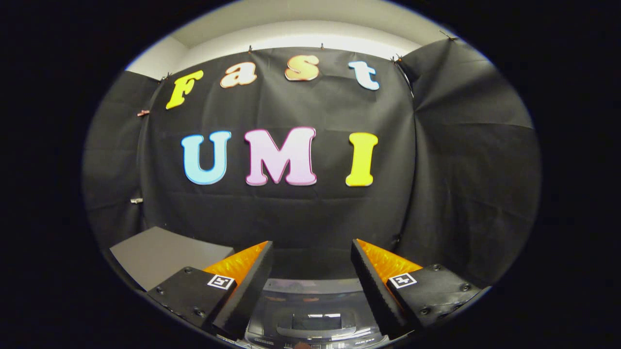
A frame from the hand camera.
The estimated depth of the black cloth wall located at column 291, row 213 from the camera is 29.9 in.
From the point at column 207, row 227 to the black cloth wall located at column 291, row 213 it is 21.7 in.
In the real scene, the point at column 283, row 128 and the point at column 367, row 202 are separated by 23.8 in, point to point.
Measured from the camera, the point at column 196, row 198 is 27.6 in away.
The distance from the camera to the point at column 225, row 161 is 27.3 in.
Straight-line distance, the point at column 391, row 122 to the point at column 196, row 198: 47.5 in.
The scene depth at the point at column 283, row 128 is 27.5 in.
